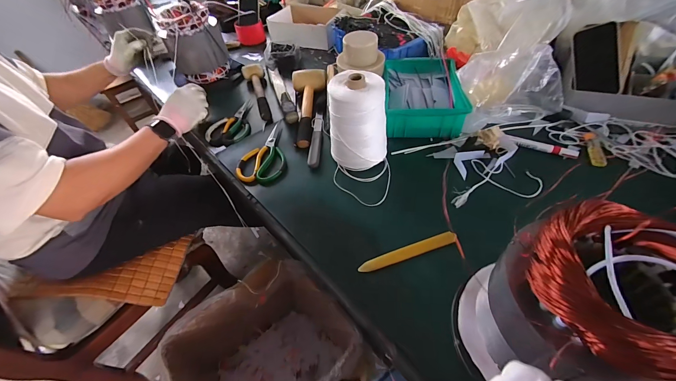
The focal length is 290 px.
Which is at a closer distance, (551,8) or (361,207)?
(361,207)

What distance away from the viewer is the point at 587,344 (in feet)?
0.68

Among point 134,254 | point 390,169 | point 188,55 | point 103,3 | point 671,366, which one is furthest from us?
point 103,3

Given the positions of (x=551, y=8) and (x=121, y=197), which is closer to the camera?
(x=551, y=8)

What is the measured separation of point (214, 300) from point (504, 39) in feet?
3.13

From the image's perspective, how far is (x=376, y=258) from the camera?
44.2 centimetres

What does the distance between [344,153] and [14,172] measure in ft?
1.81

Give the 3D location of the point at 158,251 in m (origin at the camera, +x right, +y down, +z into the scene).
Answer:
(-0.496, 0.169, 0.791)

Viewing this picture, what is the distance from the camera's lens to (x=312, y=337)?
99.8 cm

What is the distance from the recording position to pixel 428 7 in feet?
2.98

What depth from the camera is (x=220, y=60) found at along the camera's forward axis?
0.86 meters

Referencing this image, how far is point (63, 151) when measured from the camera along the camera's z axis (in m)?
0.61

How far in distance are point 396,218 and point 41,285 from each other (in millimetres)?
876

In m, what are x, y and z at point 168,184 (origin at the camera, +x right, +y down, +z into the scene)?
(-0.463, -0.015, 0.785)

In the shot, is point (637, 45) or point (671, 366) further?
point (637, 45)

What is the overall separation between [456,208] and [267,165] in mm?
384

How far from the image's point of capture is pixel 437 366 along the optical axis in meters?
0.34

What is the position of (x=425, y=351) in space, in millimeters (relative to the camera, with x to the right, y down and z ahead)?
(106, 197, 352)

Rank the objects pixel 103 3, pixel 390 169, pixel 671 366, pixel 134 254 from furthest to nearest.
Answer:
pixel 103 3, pixel 134 254, pixel 390 169, pixel 671 366

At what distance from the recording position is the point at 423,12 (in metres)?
0.92

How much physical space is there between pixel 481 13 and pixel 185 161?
1.06 meters

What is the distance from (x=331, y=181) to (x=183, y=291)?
1.06m

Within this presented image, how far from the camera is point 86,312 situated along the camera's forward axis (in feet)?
2.23
